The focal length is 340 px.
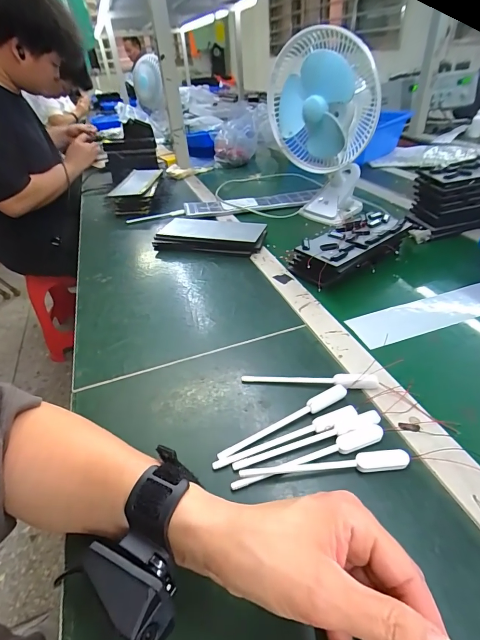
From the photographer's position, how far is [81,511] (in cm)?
24.5

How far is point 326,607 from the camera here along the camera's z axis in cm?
15.9

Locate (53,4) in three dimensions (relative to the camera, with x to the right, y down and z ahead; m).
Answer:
(-0.512, -0.866, 0.941)

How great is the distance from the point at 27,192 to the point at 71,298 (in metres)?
0.826

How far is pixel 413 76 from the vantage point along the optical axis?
1280 mm

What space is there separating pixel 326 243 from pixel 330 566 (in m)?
0.444

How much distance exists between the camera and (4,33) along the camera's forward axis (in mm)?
913

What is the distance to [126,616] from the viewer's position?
0.183 meters

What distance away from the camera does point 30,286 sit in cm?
135.3

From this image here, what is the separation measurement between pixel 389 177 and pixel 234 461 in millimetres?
942

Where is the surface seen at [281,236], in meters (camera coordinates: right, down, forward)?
(0.089, -0.177, 0.732)

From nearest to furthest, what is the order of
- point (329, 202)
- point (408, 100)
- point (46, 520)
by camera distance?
point (46, 520), point (329, 202), point (408, 100)

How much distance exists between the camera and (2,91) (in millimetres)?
1018

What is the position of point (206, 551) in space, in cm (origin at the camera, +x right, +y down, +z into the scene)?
(-1.9, 12.8, 19.0)

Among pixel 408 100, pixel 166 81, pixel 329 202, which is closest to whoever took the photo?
pixel 329 202

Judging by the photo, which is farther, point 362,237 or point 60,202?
point 60,202

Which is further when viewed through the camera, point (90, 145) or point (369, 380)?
point (90, 145)

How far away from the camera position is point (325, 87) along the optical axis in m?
0.636

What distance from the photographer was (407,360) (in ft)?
1.292

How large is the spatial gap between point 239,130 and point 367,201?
1.786ft

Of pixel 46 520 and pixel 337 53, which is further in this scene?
pixel 337 53

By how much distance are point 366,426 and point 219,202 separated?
0.628m

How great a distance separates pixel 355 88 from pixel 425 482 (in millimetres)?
657
